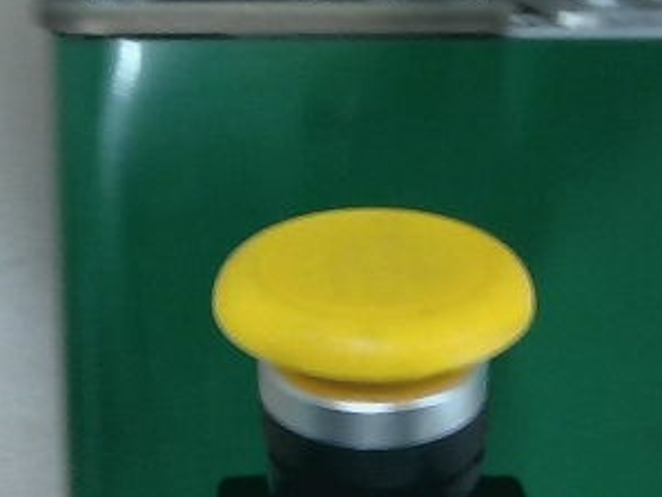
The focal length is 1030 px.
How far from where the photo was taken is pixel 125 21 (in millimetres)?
169

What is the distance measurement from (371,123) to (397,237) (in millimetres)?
55

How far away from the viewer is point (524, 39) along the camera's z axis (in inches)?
6.99

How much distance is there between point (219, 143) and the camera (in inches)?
6.98

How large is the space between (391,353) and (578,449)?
10.7cm

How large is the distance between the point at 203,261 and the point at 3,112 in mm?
89

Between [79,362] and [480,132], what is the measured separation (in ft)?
0.28

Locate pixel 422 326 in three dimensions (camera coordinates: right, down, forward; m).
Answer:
(0.010, 0.008, 0.114)

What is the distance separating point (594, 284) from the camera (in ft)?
0.64

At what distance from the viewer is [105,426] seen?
196 millimetres

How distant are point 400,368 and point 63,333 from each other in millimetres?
98

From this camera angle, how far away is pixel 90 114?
175 millimetres

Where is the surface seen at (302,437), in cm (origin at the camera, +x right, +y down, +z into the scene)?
(-0.3, 2.2, 12.1)

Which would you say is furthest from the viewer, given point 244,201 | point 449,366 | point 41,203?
point 41,203

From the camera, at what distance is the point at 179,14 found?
0.17m

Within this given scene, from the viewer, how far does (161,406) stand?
0.19 metres

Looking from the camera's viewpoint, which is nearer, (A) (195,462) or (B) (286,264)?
(B) (286,264)

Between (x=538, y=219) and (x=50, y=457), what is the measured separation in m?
0.16

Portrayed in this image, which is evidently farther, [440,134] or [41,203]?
[41,203]

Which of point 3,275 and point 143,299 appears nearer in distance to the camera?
point 143,299

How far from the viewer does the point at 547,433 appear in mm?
206

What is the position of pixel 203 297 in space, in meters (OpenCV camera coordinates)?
(-0.023, 0.009, 0.187)

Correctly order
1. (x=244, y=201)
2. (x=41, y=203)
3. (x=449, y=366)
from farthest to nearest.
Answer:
1. (x=41, y=203)
2. (x=244, y=201)
3. (x=449, y=366)
